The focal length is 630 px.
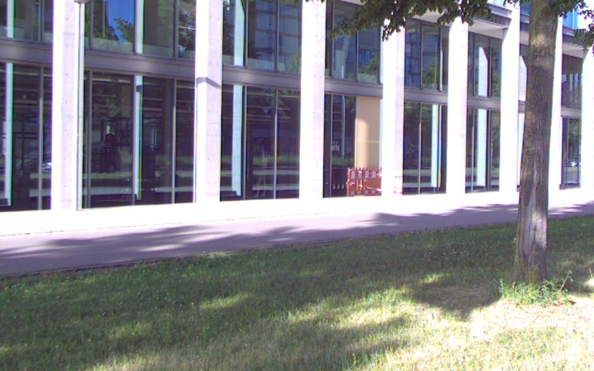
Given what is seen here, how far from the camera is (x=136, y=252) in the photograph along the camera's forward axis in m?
9.16

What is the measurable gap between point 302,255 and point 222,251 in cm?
123

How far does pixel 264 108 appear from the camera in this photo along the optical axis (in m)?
78.3

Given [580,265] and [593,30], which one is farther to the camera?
[593,30]

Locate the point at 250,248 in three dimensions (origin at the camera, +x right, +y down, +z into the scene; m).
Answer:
(-0.72, 0.94, 9.85)

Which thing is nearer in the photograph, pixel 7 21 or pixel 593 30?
pixel 593 30

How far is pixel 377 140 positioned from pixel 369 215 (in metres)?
9.39

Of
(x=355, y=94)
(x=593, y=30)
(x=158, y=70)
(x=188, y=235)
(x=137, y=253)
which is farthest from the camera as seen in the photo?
(x=355, y=94)

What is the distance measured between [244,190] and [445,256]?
11195 mm

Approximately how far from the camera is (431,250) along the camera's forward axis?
9.52m

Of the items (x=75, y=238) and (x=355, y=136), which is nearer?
(x=75, y=238)

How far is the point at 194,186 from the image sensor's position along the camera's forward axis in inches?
651

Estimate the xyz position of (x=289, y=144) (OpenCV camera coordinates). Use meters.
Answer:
(-0.26, -1.31, 20.63)

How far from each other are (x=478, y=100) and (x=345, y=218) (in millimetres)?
15746

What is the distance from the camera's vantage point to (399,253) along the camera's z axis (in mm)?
9150

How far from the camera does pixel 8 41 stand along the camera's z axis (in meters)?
14.6

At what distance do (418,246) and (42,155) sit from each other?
33.0 ft

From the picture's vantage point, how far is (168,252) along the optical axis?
30.1ft

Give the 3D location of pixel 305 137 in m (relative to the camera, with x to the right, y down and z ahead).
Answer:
(0.27, -1.38, 18.88)

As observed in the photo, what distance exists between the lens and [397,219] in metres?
13.9

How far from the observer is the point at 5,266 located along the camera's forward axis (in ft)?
25.7

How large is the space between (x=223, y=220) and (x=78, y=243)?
12.0 feet

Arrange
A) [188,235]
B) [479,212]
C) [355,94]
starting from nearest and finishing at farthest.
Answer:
[188,235], [479,212], [355,94]
